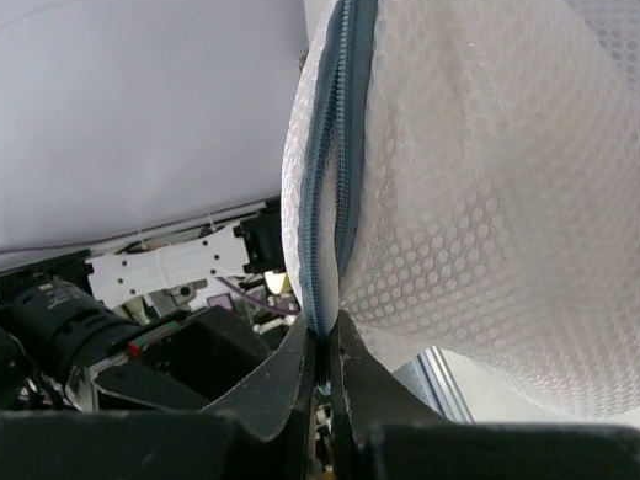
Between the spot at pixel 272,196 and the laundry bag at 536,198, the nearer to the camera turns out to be the laundry bag at 536,198.
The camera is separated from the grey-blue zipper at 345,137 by 4.3 in.
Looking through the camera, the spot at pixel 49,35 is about 25.6 in away.
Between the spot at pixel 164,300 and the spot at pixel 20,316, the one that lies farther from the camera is the spot at pixel 164,300.
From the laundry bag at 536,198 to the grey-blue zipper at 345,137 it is 2.1 in.
